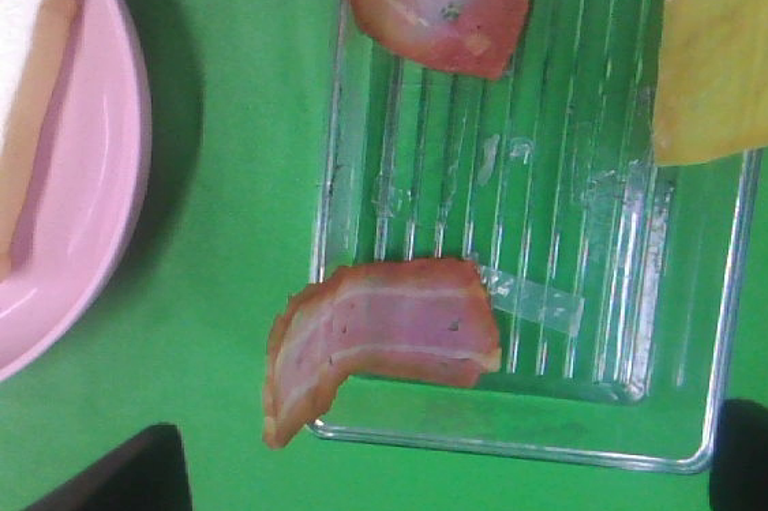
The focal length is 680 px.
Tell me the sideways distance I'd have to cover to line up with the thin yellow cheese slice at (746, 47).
Just about 9.4 cm to the right.
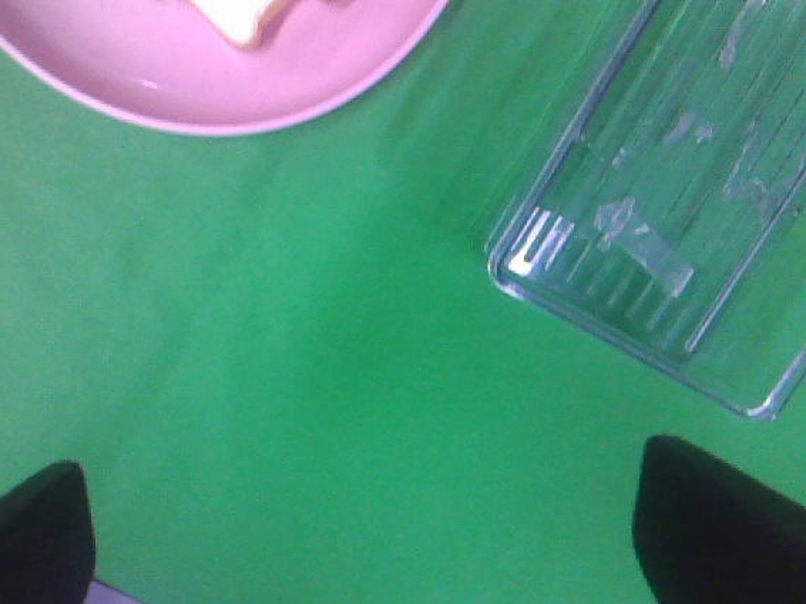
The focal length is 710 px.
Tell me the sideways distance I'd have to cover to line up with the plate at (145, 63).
Just about 7.5 cm to the left.
